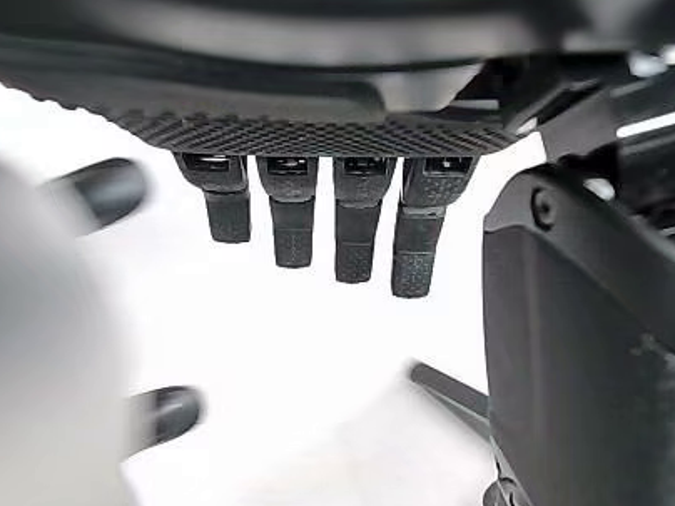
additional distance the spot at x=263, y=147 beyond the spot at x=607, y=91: 2.7 cm
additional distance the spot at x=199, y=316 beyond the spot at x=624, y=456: 53.9 cm
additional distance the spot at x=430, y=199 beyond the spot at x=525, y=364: 5.9 cm
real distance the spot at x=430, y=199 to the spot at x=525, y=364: 6.8 cm
